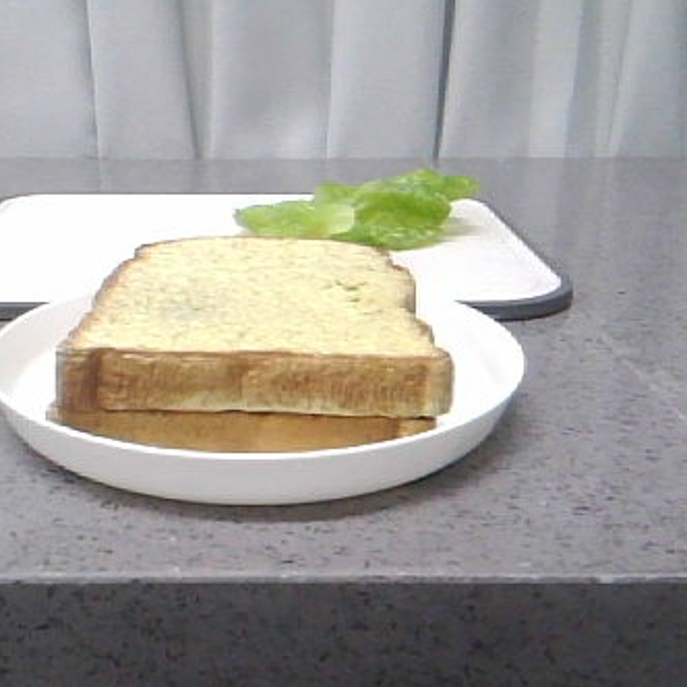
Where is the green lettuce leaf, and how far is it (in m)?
(392, 212), 0.545 m
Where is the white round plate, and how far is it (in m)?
(27, 354), 0.378 m
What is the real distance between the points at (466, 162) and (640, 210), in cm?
15.4
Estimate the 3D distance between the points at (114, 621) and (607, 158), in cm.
73.6
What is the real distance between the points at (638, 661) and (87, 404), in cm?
16.7
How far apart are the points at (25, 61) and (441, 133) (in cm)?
34.2
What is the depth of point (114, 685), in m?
0.27
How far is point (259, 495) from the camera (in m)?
0.28
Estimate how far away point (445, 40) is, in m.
0.82
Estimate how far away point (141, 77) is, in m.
0.81
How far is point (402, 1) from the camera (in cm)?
79.5
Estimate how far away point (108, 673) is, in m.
0.27
